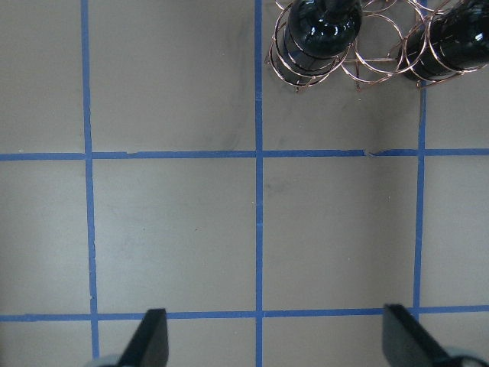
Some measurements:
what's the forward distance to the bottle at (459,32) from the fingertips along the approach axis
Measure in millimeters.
212 mm
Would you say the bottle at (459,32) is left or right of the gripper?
right
